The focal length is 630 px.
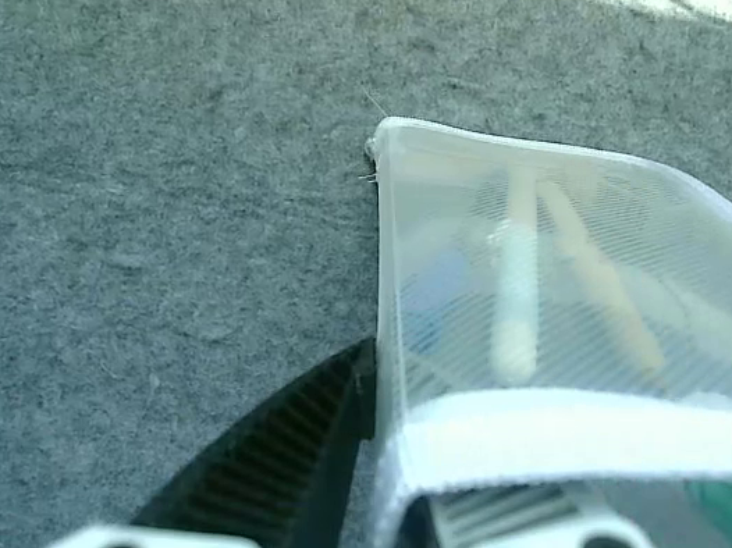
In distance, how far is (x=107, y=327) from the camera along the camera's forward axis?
27.7cm

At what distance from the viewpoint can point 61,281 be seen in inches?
10.88

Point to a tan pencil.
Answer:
(599,287)

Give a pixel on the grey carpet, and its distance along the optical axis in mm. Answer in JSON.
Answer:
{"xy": [132, 210], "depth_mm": 274}

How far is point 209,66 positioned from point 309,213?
0.248 ft

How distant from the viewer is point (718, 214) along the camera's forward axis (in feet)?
0.863

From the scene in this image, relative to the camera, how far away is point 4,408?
10.95 inches

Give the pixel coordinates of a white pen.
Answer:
(515, 287)

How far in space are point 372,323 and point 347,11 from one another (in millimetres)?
135

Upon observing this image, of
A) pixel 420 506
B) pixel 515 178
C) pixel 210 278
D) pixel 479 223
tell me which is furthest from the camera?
pixel 210 278

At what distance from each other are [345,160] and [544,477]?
0.675ft

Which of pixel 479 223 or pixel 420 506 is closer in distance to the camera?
pixel 420 506

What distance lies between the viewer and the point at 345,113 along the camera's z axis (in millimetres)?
273

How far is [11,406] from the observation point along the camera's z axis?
27.8cm

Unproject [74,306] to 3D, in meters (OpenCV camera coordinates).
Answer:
(-0.125, 0.014, 0.277)

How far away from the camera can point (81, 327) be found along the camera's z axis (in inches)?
10.90

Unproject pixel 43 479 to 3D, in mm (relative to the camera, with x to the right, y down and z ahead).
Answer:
(-139, 88, 280)

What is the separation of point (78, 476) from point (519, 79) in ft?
0.845

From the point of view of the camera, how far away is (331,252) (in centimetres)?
27.5

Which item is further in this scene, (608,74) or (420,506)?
(608,74)
